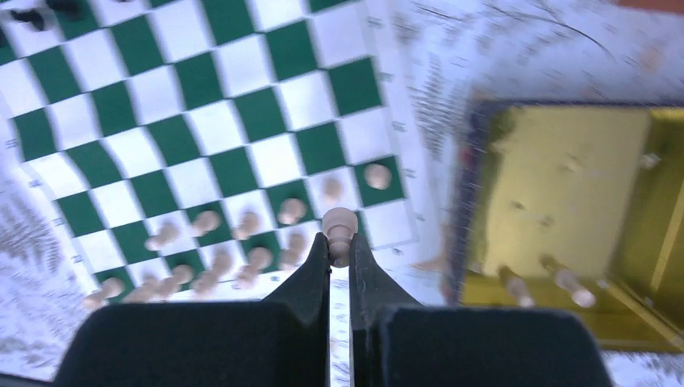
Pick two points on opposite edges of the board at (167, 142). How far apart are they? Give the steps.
True size ≈ 32.7 cm
Edge pixels: (18, 160), (410, 113)
Apparent size = sqrt((410 - 18)^2 + (160 - 113)^2) = 395 px
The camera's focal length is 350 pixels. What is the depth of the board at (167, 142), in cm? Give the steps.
Depth = focal length * true size / apparent size = 350 * 32.7 / 395 = 29.0 cm
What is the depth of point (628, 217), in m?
0.266
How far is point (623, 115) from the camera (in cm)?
24.5
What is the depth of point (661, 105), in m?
0.221
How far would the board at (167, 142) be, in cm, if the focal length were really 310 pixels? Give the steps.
Depth = focal length * true size / apparent size = 310 * 32.7 / 395 = 25.7 cm
